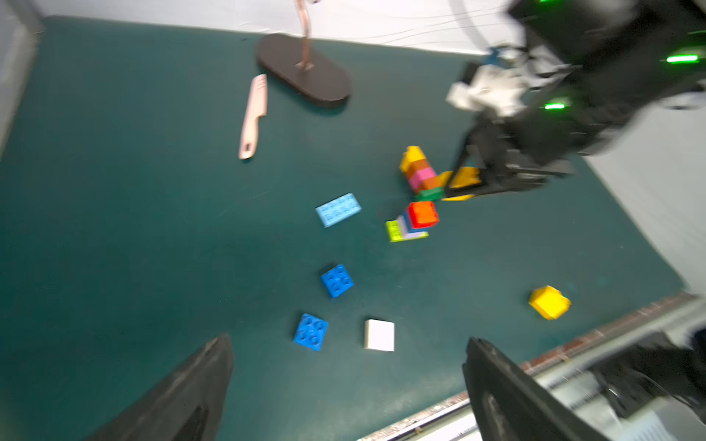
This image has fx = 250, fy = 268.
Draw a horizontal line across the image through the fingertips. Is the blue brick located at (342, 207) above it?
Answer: yes
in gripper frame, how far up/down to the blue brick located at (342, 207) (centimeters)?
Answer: down by 8.1
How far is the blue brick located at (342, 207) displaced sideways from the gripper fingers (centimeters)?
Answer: left by 1.1
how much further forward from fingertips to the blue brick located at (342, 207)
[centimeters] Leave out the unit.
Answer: 29.4
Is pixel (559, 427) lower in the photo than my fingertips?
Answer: yes
